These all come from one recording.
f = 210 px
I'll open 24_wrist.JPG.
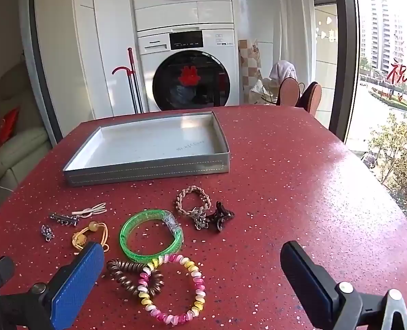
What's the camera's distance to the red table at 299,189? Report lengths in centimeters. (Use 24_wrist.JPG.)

29.2 cm

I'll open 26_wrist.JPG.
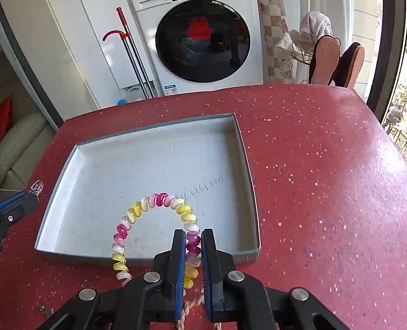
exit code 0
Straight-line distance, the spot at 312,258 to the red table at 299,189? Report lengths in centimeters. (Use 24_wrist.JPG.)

12.1 cm

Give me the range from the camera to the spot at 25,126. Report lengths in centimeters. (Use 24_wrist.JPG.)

109.4 cm

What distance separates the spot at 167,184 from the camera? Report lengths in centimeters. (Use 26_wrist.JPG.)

28.2 cm

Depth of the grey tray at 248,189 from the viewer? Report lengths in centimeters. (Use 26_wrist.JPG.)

23.5 cm

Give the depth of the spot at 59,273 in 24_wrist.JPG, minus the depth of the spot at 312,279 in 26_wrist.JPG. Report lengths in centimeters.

-10.7 cm

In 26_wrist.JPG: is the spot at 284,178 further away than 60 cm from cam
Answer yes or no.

No

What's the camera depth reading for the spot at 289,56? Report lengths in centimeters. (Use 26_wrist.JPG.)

78.8 cm

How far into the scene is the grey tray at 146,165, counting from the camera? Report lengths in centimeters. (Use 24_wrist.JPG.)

31.7 cm

